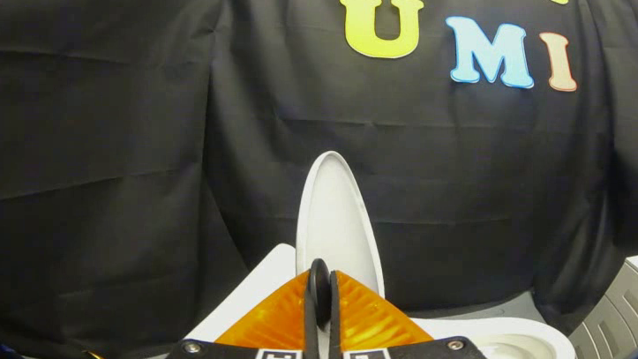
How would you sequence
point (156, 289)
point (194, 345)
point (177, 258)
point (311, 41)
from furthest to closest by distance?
point (311, 41) > point (177, 258) > point (156, 289) > point (194, 345)

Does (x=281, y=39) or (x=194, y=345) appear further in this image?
(x=281, y=39)

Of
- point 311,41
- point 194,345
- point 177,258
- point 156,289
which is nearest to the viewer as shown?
point 194,345

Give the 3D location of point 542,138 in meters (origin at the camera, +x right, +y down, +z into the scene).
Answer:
(0.926, -0.168, 0.931)

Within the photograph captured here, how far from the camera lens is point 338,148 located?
106.1 cm

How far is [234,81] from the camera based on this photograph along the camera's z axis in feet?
3.30

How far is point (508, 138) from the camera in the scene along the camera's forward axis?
37.59 inches

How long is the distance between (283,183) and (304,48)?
60.6 centimetres

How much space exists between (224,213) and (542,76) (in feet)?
4.89

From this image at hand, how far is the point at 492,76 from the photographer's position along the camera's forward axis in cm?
92.4

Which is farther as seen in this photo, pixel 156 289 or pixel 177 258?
pixel 177 258

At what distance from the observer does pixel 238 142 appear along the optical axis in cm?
103.7

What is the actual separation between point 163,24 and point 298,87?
56.8cm

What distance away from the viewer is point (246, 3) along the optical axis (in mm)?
942

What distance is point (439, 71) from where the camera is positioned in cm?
96.1

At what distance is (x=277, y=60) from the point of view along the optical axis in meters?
1.00

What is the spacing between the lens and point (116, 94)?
1.995 ft

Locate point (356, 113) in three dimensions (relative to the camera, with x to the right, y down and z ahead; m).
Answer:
(0.136, -0.278, 1.033)

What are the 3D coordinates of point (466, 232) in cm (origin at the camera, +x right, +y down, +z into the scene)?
(58.8, 25.8, 104.5)

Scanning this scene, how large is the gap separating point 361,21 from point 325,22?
0.476 feet

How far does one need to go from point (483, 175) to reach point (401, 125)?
396 millimetres

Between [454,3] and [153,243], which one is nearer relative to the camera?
[153,243]

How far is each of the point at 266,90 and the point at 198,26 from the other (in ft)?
1.30
